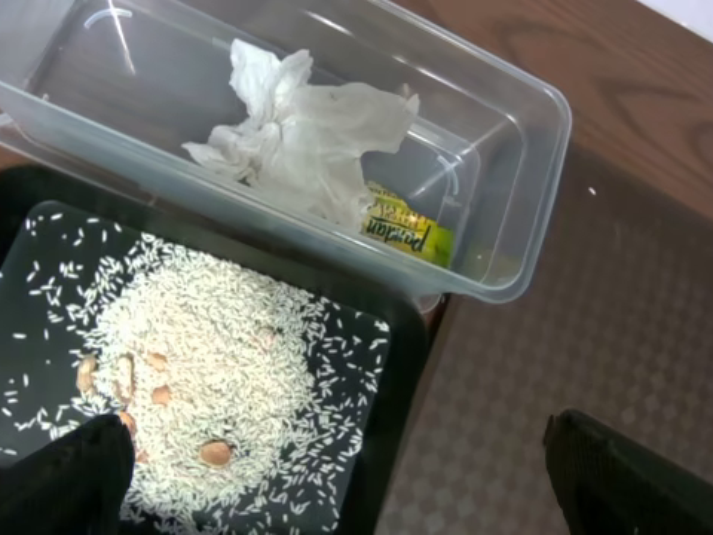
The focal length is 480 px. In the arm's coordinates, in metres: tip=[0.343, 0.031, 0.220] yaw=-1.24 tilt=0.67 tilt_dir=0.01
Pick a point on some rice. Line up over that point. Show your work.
Rice: at (214, 357)
Where the gripper would land: (246, 379)
Gap right in the image ~ -0.020 m
Gap up in the image ~ 0.014 m
Image right, in the arm's axes = (cos(yaw), sin(yaw)) = (cos(-1.24), sin(-1.24)) = (0.325, -0.946)
Image up, in the arm's axes = (-sin(yaw), cos(yaw)) = (0.946, 0.325)
Move = gap right * image right + gap up * image up = -0.020 * (0.325, -0.946) + 0.014 * (0.946, 0.325) = (0.007, 0.023) m
New position = tip + move = (0.343, 0.031) + (0.007, 0.023) = (0.350, 0.054) m
Length of the move = sqrt(0.007**2 + 0.023**2) = 0.024 m
Lined up to begin with (within 0.02 m)? 0.024 >= 0.02, so no
